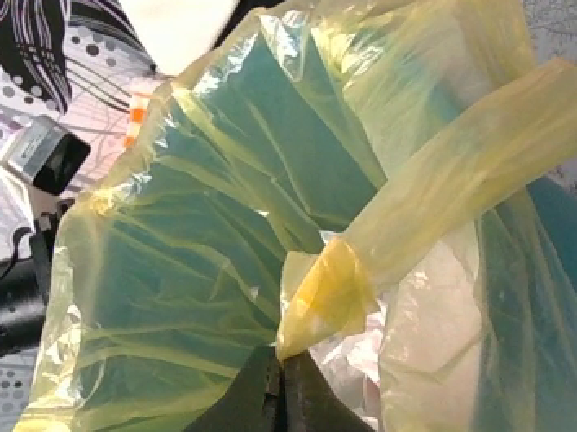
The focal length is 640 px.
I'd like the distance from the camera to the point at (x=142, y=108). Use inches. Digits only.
31.3
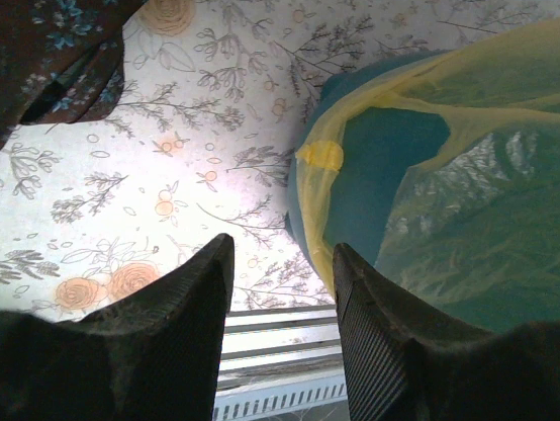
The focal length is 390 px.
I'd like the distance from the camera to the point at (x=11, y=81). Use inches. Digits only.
8.4
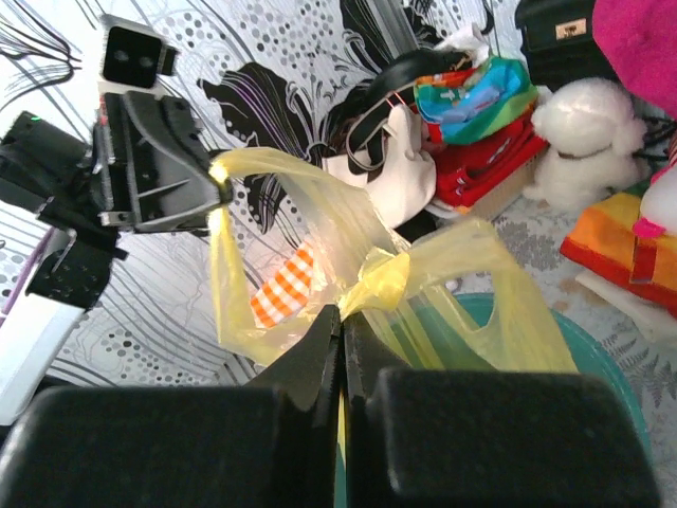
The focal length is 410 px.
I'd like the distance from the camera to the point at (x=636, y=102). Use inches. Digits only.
22.7
